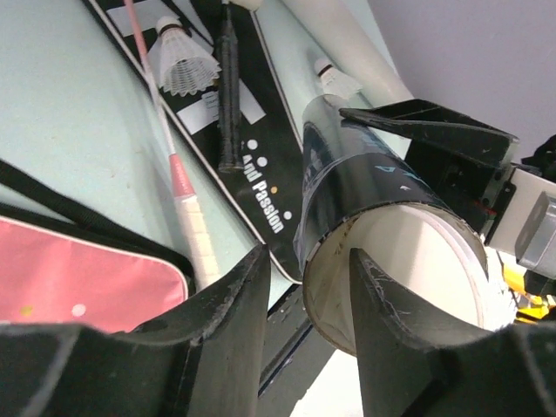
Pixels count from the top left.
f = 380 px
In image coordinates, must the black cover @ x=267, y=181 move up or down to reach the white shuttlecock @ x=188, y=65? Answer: Up
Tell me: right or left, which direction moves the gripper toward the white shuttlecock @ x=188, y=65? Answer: Left
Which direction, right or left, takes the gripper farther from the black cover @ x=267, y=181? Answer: Right
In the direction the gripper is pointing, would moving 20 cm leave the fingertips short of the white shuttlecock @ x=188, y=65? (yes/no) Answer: Yes
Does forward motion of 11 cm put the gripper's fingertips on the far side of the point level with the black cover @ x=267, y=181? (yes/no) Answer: No
